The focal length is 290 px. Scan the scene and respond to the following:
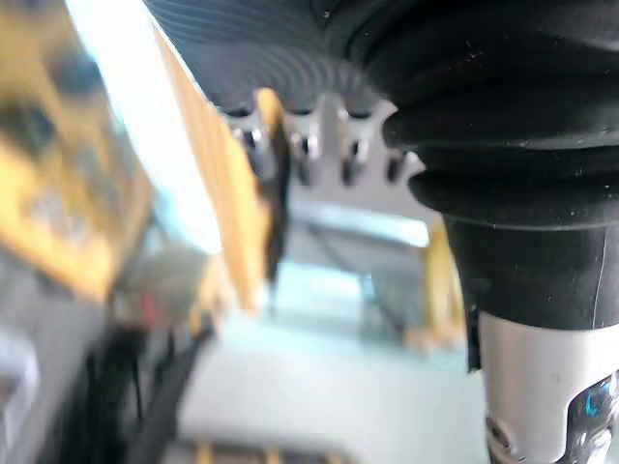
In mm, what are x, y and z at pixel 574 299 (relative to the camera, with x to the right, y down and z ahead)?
(70, 16, 80)

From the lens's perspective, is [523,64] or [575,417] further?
[575,417]

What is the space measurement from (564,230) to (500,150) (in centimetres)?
2.5

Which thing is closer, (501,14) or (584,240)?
(501,14)

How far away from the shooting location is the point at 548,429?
0.366 ft

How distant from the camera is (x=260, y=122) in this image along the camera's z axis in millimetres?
130

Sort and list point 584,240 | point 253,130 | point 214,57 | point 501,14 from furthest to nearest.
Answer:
1. point 253,130
2. point 214,57
3. point 584,240
4. point 501,14

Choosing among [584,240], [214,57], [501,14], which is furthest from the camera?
[214,57]

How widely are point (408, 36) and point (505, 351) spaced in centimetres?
10.5

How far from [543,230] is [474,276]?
26 millimetres

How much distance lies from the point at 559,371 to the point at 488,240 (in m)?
0.064

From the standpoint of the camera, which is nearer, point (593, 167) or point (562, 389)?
point (593, 167)

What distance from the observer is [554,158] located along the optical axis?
56 mm

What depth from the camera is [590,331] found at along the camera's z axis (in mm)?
107

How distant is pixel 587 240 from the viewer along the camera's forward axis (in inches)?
2.65

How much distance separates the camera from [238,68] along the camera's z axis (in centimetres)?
9.5

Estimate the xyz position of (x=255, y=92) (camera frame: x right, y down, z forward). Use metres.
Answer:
(-0.024, -0.055, 0.108)

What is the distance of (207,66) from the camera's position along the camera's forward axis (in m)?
0.094

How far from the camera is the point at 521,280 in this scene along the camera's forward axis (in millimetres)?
75

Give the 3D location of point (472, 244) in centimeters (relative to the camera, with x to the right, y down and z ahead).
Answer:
(4.2, 0.1, 8.0)

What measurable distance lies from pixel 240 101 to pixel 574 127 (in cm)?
10.3

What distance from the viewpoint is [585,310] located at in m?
0.093

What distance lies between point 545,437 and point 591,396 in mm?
24
